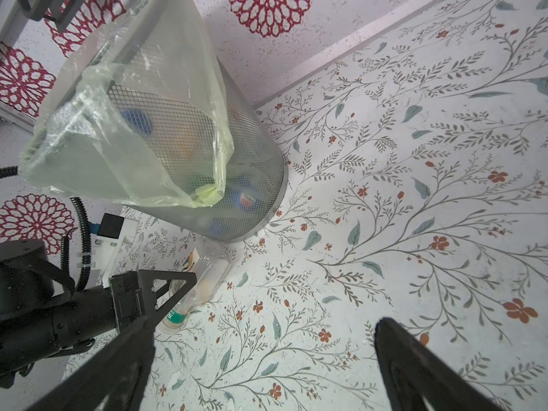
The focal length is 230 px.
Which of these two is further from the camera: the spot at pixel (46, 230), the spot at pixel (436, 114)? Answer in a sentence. The spot at pixel (46, 230) is more distant.
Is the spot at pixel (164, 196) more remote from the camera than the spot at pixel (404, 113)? No
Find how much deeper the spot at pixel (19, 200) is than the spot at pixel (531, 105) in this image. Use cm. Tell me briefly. Estimated 33.1 cm.
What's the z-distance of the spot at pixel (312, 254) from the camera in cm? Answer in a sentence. Its depth is about 33.3 cm.
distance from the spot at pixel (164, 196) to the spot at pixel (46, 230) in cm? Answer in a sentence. I get 66.4 cm.
